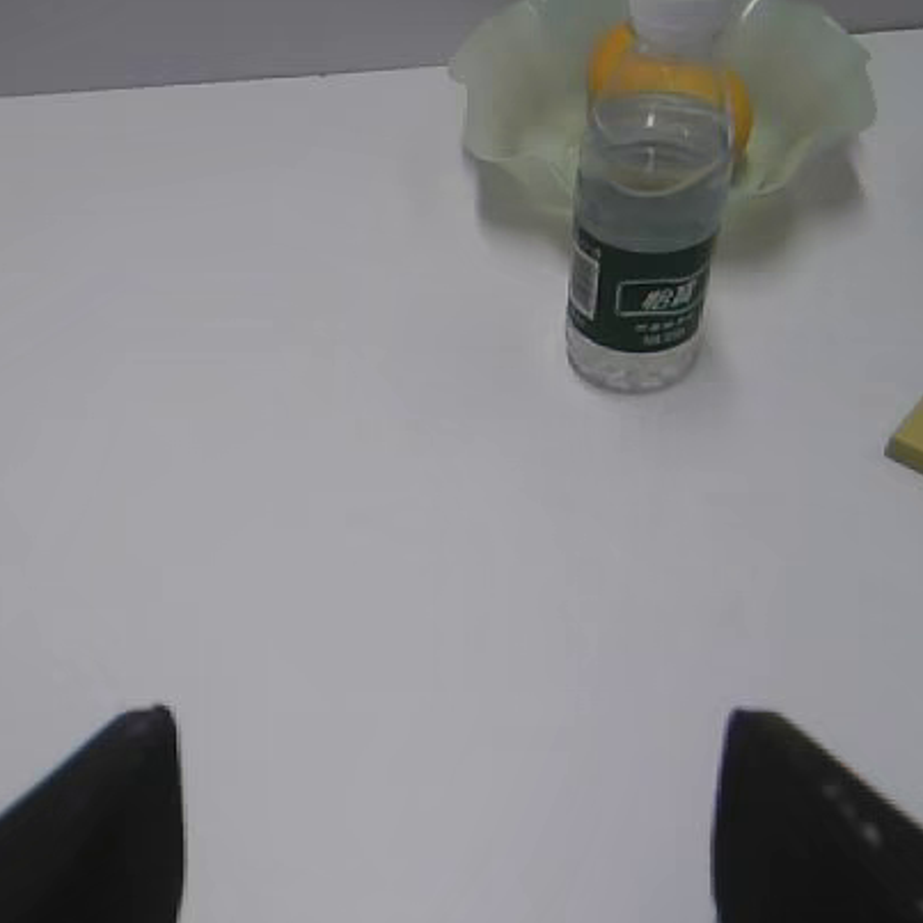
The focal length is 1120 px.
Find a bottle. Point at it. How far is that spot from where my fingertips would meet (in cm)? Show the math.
Where the fingertips would meet: at (440, 785), depth ≈ 12.0 cm
Bottle: at (656, 163), depth ≈ 41.7 cm
Forward = object depth − fingertip depth = 41.7 − 12.0 = 29.7 cm
Right of the fingertips ≈ 8.5 cm
Down from the fingertips ≈ -15.2 cm
Distance = √(forward² + right² + down²) = √(29.7² + 8.5² + (-15.2)²) = 34.4 cm
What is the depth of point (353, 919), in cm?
34.8
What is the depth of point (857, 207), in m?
0.576
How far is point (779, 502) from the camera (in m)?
0.450
